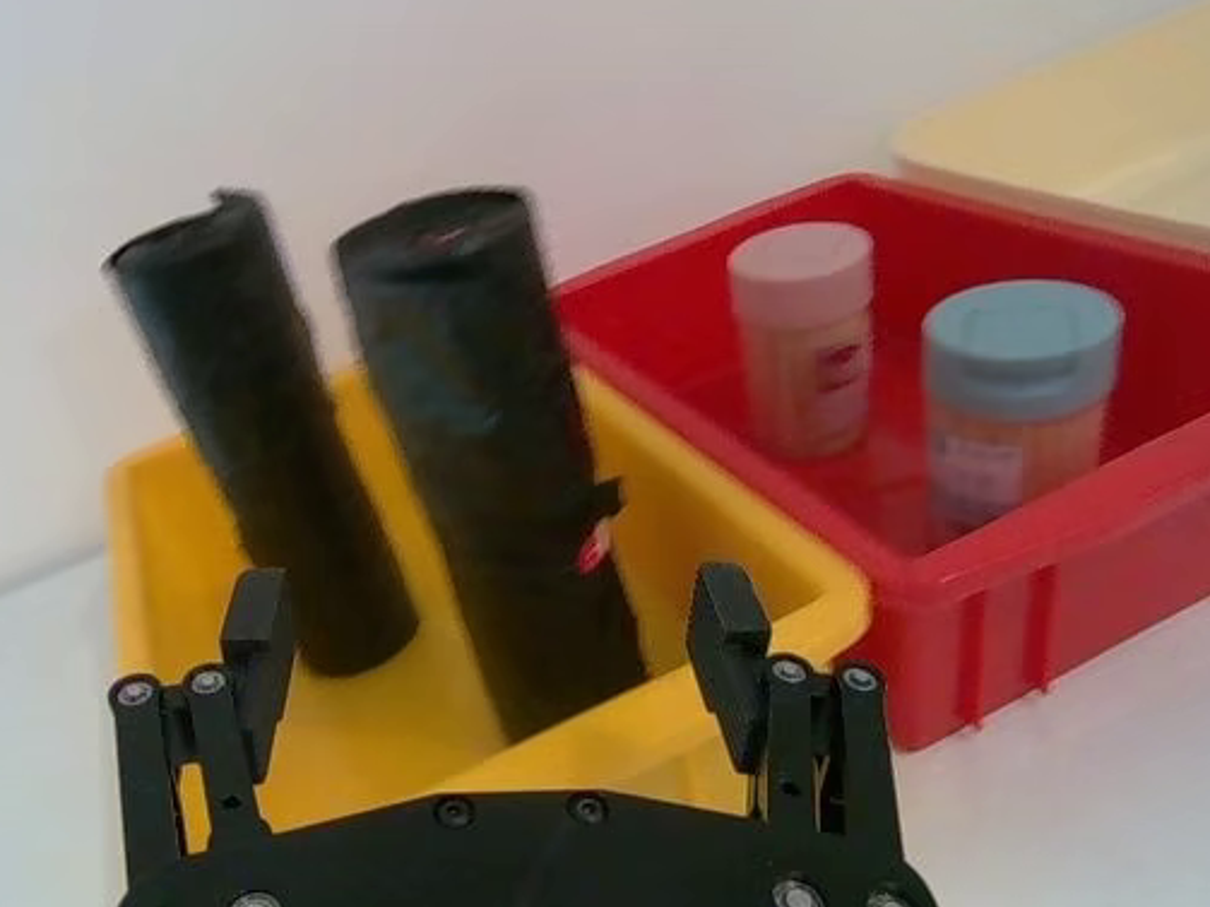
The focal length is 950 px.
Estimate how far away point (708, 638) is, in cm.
16.7
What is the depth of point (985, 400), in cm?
26.1
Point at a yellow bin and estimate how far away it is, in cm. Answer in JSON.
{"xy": [145, 576], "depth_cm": 32.0}
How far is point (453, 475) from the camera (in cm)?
22.1
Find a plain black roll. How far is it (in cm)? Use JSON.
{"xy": [253, 434], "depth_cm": 27.6}
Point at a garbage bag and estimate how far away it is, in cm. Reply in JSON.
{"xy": [487, 458], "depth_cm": 21.6}
